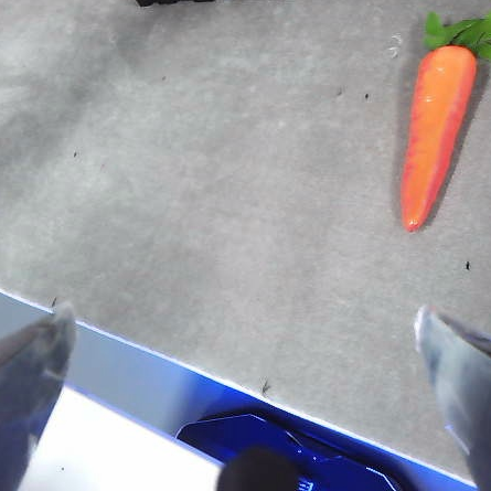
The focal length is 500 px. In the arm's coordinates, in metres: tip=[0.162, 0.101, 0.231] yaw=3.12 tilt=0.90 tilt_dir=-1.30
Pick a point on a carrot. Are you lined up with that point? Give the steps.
Carrot: at (490, 38)
Spot straight below the gripper: (365, 417)
Error right in the picture ≈ 0.123 m
Error up in the picture ≈ 0.256 m
Picture right, in the arm's axes = (cos(yaw), sin(yaw)) = (cos(3.12), sin(3.12)) = (-1.000, 0.022)
Picture up, in the arm's axes = (-sin(yaw), cos(yaw)) = (-0.022, -1.000)
Move = error right · picture right + error up · picture up = 0.123 · (-1.000, 0.022) + 0.256 · (-0.022, -1.000) = (-0.129, -0.253) m
Target = tip + move = (0.162, 0.101) + (-0.129, -0.253) = (0.033, -0.152) m
Length of the move = √((-0.129)² + (-0.253)²) = 0.284 m
Lined up (within 0.02 m)? 0.284 ≥ 0.02, so no
